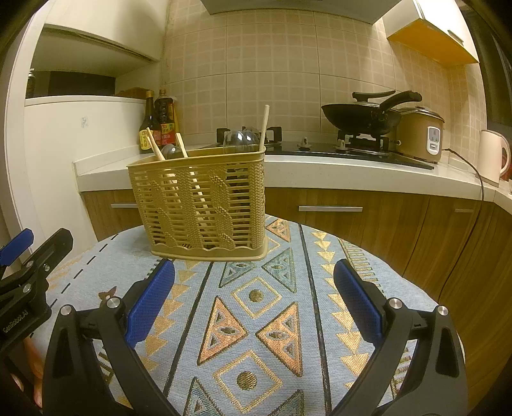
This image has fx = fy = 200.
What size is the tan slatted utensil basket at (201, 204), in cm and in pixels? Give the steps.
Actual span ≈ 15.9 cm
Edges: (195, 149), (207, 260)
Span in the image = √((207 − 195)² + (260 − 149)²) = 112 px
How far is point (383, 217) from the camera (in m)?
0.39
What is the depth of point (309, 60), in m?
0.71
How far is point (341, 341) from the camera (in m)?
0.14
